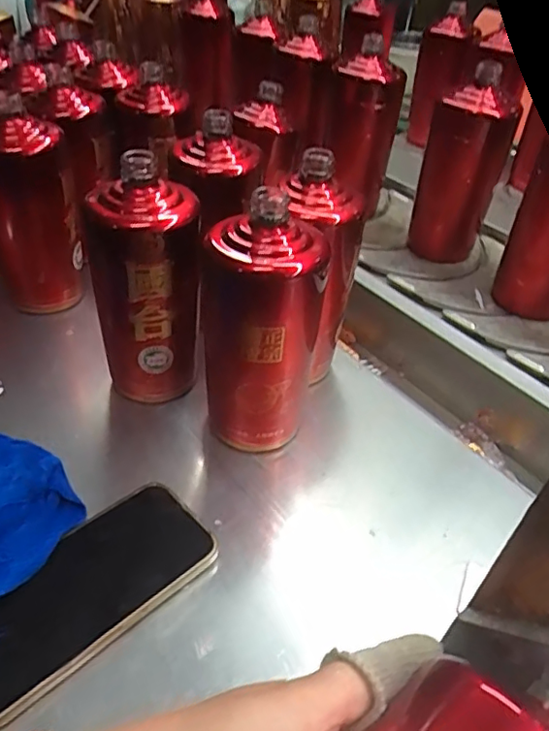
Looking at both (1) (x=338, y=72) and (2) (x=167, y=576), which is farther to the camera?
(1) (x=338, y=72)

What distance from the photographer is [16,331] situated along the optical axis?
59.9 cm

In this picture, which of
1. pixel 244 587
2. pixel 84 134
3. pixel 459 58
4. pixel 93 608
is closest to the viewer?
pixel 93 608

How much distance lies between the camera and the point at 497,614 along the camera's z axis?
0.247 meters

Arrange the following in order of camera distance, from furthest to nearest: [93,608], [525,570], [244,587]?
[244,587] > [93,608] > [525,570]

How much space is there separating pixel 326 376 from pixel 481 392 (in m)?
0.140

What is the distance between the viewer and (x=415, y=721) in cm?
19.5

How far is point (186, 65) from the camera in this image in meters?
0.868

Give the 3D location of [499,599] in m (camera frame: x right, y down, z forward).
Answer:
(0.098, 0.103, 0.246)

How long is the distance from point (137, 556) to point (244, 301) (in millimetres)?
179

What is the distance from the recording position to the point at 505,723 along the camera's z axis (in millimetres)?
191

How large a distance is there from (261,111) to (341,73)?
11.0cm

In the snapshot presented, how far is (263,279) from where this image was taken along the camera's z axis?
0.357 meters

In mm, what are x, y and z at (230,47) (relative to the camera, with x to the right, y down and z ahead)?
(-59, -429, 755)

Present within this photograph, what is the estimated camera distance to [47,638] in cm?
31.4

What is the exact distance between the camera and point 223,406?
1.430 feet

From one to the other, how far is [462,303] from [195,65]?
0.577 metres

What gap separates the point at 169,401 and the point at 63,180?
21.3 centimetres

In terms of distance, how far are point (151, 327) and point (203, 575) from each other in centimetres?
18.2

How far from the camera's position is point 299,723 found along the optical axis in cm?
18.2

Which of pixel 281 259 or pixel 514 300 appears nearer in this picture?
pixel 281 259

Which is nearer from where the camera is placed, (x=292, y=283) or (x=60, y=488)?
(x=292, y=283)

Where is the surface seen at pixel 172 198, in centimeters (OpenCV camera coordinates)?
(-7.1, -11.7, 39.1)
